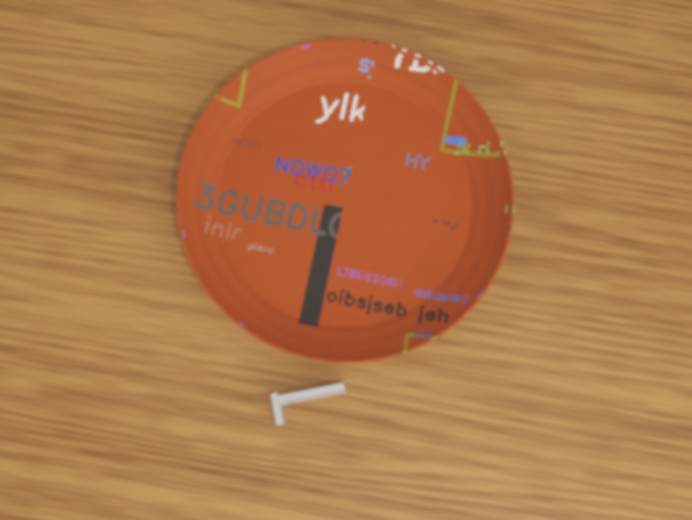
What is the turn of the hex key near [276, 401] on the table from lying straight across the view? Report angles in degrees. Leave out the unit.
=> 12
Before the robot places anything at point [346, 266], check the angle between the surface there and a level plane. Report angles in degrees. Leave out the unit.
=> 0
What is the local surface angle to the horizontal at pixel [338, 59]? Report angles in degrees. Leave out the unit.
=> 30
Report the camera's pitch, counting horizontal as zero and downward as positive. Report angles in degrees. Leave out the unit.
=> 77
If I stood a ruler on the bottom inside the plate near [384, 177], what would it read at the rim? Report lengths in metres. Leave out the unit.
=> 0.01
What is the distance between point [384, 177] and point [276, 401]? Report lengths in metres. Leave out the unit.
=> 0.13
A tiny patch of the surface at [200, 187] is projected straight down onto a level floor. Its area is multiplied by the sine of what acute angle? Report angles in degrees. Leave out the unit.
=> 61
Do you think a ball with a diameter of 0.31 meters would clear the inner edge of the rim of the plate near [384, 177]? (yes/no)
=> No.
